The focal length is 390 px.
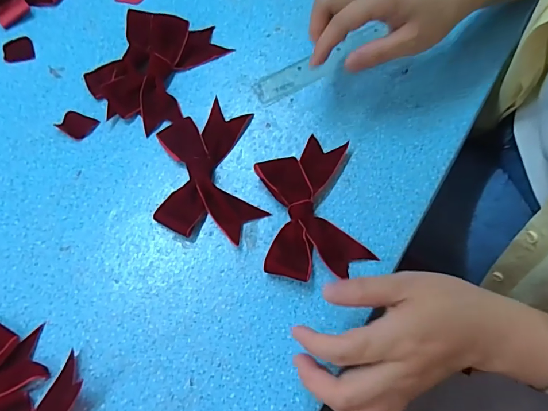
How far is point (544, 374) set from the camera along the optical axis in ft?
0.863

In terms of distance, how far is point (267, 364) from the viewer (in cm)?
31.2

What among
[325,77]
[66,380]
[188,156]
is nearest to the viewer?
[66,380]

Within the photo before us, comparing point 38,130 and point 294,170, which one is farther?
point 38,130

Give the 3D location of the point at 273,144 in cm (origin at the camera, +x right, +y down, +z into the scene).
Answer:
(-0.1, -6.0, 39.0)

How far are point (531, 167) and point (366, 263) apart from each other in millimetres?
227

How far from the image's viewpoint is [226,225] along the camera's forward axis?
35.4 centimetres

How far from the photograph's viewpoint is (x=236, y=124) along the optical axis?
0.400 m

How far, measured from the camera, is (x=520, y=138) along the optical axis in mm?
431

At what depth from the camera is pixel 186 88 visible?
41.9 cm

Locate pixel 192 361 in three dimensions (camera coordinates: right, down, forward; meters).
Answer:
(-0.065, 0.124, 0.314)

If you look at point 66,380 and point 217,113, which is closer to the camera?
point 66,380

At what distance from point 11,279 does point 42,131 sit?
15.4cm

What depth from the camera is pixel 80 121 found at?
41.0cm

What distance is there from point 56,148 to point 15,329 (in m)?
0.175

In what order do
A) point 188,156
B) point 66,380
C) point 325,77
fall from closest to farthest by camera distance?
point 66,380, point 188,156, point 325,77

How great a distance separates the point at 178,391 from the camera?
1.005 feet

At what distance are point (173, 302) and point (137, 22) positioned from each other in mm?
303

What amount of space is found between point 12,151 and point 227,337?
28.9 centimetres

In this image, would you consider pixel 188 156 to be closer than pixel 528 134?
Yes

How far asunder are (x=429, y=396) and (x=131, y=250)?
2.672 feet

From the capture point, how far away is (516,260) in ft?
1.328

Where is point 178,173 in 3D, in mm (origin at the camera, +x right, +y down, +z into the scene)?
(-92, -31, 379)
